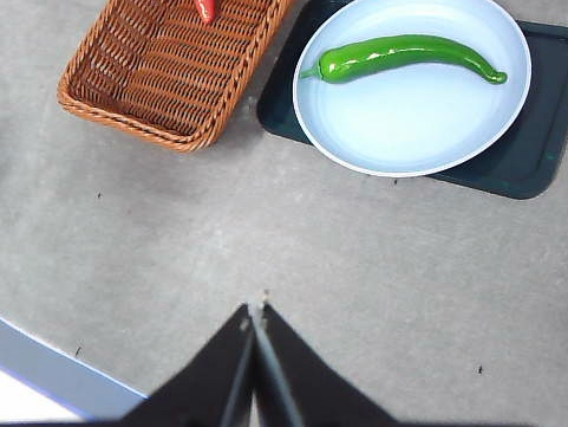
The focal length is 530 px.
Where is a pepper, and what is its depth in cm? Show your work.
Location: (403, 55)
Endpoints: (319, 59), (484, 59)
Span in pixels = 484 - 319 = 165 px
Real span ≈ 14.2 cm
Distance = focal length * real span / span in pixels = 530 * 14.2 / 165 = 45.6 cm
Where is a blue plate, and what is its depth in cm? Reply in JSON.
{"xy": [423, 141], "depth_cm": 46.7}
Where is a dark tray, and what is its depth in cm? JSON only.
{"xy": [548, 128], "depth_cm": 44.2}
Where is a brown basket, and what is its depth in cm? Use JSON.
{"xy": [151, 86], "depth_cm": 57.3}
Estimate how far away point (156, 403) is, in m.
0.083
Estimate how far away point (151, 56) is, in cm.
58.8
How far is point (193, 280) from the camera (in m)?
0.493
